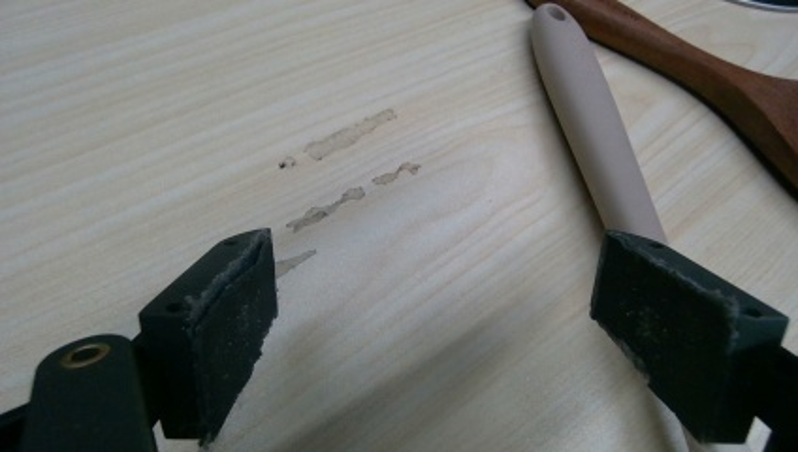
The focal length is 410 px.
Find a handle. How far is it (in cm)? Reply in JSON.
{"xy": [574, 81], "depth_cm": 16.0}
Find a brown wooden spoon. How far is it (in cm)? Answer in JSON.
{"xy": [751, 98], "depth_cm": 16.4}
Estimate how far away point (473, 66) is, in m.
0.179
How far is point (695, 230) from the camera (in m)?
0.149
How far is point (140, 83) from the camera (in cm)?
16.0
